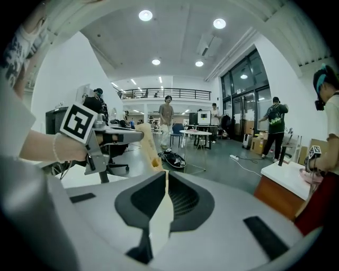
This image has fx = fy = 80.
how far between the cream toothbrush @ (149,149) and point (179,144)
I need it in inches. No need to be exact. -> Around 97 in, point to point.
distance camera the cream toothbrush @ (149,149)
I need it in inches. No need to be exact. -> About 9 in.
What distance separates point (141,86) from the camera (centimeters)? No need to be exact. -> It's 650 cm away.
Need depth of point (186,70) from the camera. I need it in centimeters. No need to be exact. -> About 500 cm from the camera.
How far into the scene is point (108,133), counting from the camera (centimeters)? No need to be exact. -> Looks like 15 cm.
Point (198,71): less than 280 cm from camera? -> No.
